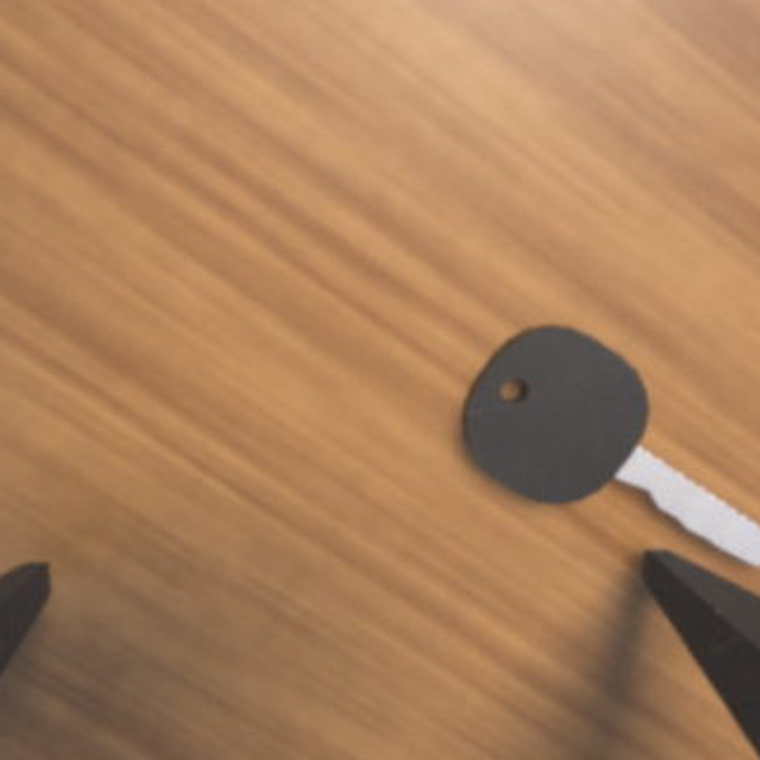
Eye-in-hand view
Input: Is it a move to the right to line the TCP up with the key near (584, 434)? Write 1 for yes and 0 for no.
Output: 1
